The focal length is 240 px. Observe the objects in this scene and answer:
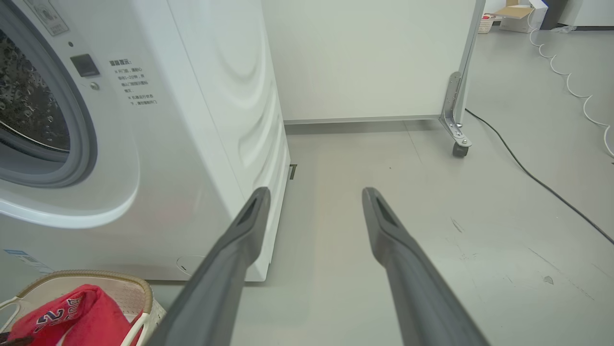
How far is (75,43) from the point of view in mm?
222

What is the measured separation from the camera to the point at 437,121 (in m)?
0.98

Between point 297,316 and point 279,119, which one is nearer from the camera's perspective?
point 297,316

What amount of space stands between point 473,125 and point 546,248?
589 mm

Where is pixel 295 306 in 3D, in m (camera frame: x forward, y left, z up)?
(0.490, 0.019, -0.243)

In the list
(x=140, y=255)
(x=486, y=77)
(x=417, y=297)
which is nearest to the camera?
(x=417, y=297)

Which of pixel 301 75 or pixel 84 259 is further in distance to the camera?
pixel 301 75

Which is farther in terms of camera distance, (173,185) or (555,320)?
(555,320)

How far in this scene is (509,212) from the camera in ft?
1.97

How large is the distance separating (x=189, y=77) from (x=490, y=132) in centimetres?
103.8

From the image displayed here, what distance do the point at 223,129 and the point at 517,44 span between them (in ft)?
8.57

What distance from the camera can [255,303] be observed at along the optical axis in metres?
0.50

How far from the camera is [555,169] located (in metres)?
0.69

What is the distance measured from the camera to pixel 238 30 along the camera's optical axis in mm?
398

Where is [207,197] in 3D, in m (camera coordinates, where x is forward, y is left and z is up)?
(0.330, 0.135, -0.011)

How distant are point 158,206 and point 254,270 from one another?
21.8cm

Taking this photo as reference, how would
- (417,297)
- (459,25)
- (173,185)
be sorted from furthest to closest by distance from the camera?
(459,25)
(173,185)
(417,297)

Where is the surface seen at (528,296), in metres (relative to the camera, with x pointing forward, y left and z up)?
(0.445, -0.446, -0.212)

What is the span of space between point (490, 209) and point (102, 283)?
90.0 centimetres

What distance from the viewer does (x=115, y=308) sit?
384 millimetres

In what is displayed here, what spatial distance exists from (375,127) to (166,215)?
871 millimetres

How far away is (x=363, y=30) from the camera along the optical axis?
696 millimetres

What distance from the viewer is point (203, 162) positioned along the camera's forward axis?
0.948 feet
